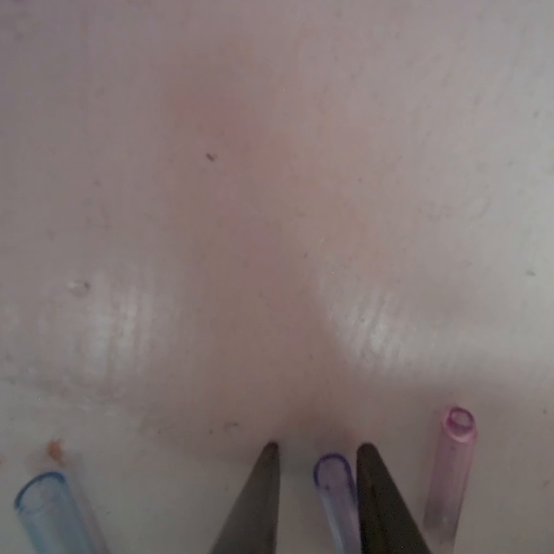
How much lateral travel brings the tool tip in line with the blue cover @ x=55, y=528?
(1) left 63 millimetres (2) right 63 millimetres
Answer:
(1)
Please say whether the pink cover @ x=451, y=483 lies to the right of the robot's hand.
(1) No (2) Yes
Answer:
(2)
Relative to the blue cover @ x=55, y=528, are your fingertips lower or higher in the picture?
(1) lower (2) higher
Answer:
(2)
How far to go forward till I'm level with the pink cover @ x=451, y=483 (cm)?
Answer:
0.8 centimetres
